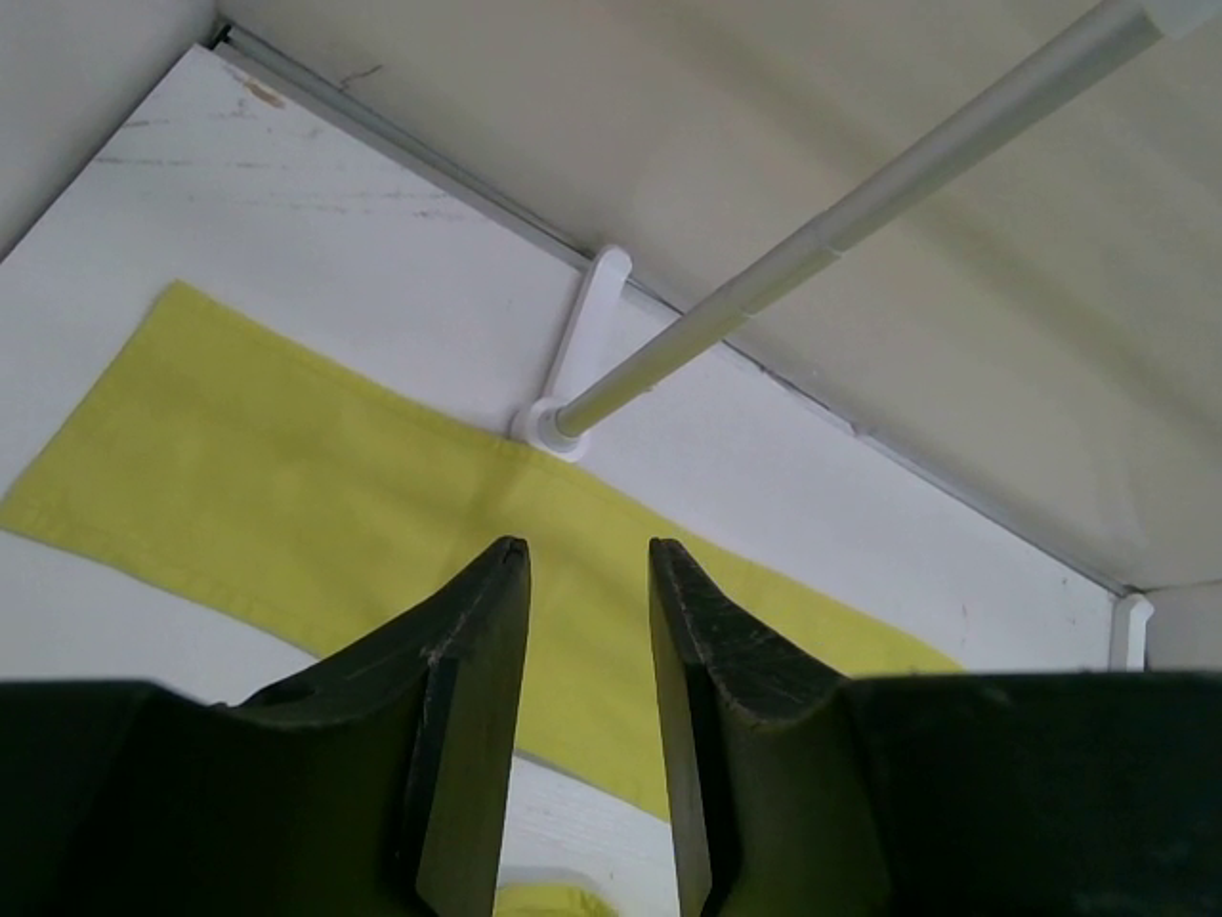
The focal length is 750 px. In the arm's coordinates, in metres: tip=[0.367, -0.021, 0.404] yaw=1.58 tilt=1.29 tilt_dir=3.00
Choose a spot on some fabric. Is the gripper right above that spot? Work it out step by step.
Fabric: pixel (231, 467)
Spot straight below the gripper: (334, 687)
Error right in the image ≈ -0.081 m
Error up in the image ≈ 0.135 m
Image right, in the arm's axes = (cos(yaw), sin(yaw)) = (cos(1.58), sin(1.58)) = (-0.009, 1.000)
Image up, in the arm's axes = (-sin(yaw), cos(yaw)) = (-1.000, -0.009)
Move = error right × image right + error up × image up = -0.081 × (-0.009, 1.000) + 0.135 × (-1.000, -0.009) = (-0.134, -0.082) m
Target = tip + move = (0.367, -0.021) + (-0.134, -0.082) = (0.233, -0.103) m
Length of the move = √((-0.134)² + (-0.082)²) = 0.157 m
Lined up (within 0.02 m)? 0.157 ≥ 0.02, so no
